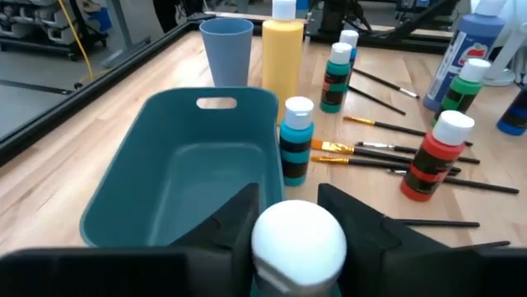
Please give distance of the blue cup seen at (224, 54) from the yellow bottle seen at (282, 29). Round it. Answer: 5 inches
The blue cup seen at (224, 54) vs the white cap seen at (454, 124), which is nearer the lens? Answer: the white cap
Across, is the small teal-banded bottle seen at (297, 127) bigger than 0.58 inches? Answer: yes
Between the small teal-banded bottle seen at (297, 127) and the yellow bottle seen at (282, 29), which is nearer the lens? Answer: the small teal-banded bottle
